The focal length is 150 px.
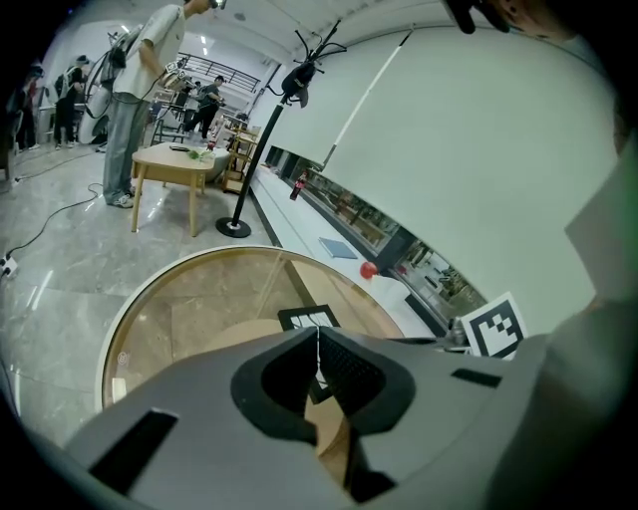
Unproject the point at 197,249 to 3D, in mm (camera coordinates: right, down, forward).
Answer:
(-760, -31, 795)

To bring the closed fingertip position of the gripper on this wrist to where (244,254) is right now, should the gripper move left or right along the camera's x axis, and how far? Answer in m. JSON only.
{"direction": "left", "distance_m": 0.192}

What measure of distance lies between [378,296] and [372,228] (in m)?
0.595

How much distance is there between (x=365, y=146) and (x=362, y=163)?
132mm

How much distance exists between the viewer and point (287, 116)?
70.04 inches

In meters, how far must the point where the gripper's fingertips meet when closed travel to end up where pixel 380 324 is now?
0.361

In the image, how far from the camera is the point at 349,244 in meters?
0.991

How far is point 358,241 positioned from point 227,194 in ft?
5.410

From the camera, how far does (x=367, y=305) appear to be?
438 mm

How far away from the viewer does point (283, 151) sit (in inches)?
82.87

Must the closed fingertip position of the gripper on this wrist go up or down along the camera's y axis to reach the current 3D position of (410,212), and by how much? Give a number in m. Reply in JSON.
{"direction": "up", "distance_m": 0.258}

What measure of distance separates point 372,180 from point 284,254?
71.7cm

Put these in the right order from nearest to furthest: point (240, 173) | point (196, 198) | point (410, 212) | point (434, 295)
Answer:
1. point (410, 212)
2. point (434, 295)
3. point (196, 198)
4. point (240, 173)

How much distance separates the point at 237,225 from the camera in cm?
118.8

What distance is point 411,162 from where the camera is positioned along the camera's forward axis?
25.31 inches

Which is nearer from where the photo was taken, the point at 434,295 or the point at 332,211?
the point at 434,295

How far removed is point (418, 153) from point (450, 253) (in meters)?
0.531

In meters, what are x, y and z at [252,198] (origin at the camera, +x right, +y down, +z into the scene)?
(-0.883, -0.747, 1.843)

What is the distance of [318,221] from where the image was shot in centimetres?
107.2

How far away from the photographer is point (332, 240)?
0.877 m

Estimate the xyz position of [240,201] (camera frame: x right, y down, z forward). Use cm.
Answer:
(-59.8, -40.6, 104.1)

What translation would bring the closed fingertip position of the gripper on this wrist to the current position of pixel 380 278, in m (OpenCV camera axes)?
(0.250, 0.048, 0.492)

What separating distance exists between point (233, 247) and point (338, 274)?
31.5cm

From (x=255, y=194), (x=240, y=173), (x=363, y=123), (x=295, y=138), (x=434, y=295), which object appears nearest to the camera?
(x=434, y=295)

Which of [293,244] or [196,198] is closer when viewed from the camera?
[293,244]

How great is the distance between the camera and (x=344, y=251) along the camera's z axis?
2.714ft
